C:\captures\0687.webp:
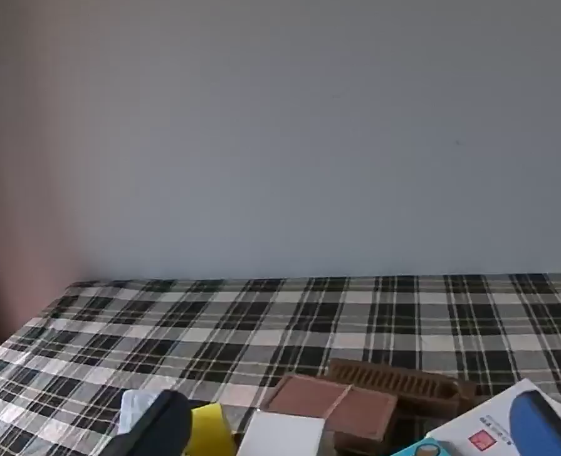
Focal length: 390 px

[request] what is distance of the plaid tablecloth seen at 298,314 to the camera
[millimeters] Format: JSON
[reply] {"value_mm": 341}
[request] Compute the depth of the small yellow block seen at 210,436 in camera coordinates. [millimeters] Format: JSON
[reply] {"value_mm": 181}
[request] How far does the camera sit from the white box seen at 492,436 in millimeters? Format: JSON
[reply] {"value_mm": 143}
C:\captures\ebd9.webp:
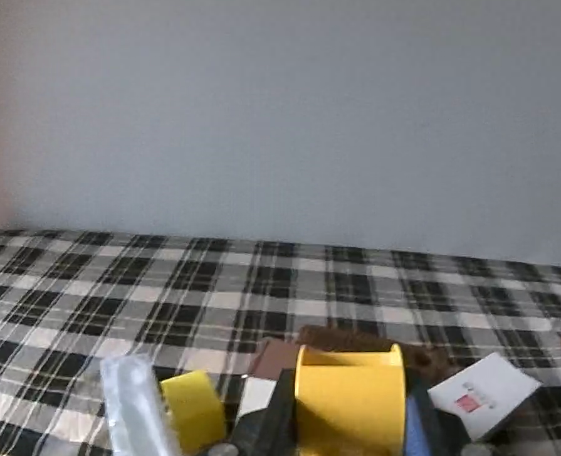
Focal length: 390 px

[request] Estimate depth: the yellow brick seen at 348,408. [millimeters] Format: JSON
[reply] {"value_mm": 98}
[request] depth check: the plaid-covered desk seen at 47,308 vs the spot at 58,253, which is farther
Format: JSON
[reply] {"value": "spot at 58,253"}
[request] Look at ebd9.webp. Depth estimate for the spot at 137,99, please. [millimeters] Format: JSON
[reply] {"value_mm": 363}
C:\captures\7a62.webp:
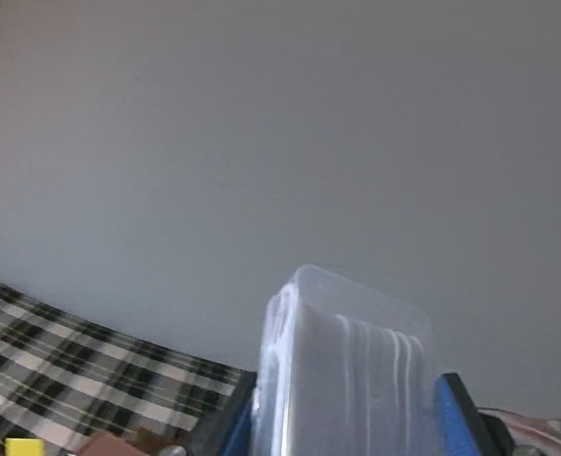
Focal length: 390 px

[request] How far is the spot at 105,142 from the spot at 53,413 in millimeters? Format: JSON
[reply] {"value_mm": 272}
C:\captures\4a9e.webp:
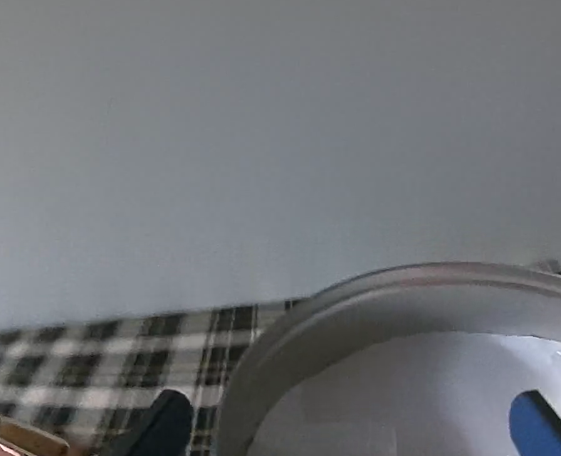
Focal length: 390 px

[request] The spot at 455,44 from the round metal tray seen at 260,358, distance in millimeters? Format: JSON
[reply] {"value_mm": 307}
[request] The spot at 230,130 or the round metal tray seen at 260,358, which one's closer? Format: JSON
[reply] {"value": "round metal tray seen at 260,358"}
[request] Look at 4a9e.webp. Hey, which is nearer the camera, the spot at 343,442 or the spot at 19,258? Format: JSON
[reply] {"value": "spot at 343,442"}
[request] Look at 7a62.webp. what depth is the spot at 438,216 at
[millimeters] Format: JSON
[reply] {"value_mm": 394}
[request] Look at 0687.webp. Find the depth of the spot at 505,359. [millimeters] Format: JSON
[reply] {"value_mm": 229}
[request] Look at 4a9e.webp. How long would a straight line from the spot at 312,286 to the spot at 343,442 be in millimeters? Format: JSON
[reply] {"value_mm": 195}
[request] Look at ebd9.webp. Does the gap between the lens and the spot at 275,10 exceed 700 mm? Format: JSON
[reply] {"value": false}
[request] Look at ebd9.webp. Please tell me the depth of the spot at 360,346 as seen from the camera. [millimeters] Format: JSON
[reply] {"value_mm": 234}
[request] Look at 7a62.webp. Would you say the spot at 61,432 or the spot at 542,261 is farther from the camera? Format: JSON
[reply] {"value": "spot at 542,261"}
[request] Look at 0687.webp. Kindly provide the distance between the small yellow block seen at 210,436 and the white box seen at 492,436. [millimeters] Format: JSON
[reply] {"value_mm": 146}
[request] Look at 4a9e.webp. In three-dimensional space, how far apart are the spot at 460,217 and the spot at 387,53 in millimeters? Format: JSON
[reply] {"value_mm": 174}
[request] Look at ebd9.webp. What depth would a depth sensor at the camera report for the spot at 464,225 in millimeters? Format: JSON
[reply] {"value_mm": 386}
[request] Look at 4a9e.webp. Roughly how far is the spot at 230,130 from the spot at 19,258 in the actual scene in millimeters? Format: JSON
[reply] {"value_mm": 265}
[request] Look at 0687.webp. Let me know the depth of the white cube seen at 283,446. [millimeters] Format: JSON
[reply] {"value_mm": 160}
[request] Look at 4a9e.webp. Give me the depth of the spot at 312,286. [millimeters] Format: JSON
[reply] {"value_mm": 367}
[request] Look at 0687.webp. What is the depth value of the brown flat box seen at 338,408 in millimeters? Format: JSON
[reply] {"value_mm": 196}
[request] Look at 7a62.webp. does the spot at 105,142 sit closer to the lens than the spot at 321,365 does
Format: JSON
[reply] {"value": false}
